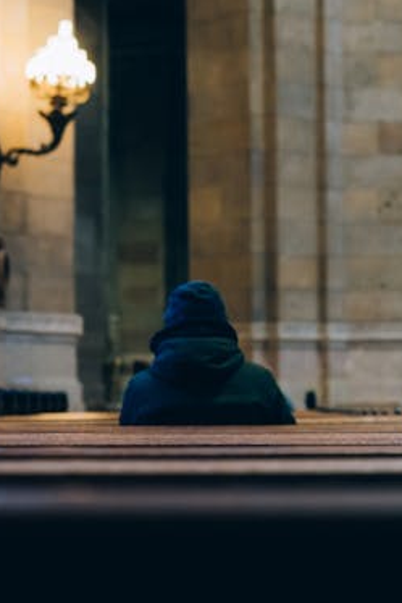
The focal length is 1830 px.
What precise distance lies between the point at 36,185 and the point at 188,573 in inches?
481

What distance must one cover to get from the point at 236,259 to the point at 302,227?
2.13 feet

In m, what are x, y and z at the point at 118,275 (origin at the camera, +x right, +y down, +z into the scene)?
(-1.10, -0.34, 24.44)

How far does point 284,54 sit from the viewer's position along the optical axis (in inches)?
623

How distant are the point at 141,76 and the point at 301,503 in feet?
78.4

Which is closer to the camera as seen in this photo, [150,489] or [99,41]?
[150,489]

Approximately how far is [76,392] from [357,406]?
216cm

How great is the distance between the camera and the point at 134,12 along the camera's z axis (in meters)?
24.7

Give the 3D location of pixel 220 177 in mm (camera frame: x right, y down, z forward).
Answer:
(169, -1086, 16027)

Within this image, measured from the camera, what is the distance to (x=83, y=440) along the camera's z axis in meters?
3.00

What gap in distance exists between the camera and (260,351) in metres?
15.6

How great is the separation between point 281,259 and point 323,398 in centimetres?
127

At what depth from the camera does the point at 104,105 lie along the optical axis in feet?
64.5

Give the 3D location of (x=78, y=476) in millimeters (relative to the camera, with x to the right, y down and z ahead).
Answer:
(-111, 158, 1659)

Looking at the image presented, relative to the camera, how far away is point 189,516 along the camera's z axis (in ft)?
4.19

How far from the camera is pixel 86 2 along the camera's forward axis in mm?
19559

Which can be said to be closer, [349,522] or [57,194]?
[349,522]

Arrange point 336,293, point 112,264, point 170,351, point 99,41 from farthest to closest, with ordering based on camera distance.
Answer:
point 112,264 > point 99,41 > point 336,293 > point 170,351

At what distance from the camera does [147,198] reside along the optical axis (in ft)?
81.9

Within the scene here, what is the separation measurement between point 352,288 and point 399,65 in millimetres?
2053

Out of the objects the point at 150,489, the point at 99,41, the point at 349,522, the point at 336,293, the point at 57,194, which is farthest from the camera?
the point at 99,41

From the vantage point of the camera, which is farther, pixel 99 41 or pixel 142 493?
pixel 99 41

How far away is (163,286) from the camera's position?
79.8 ft
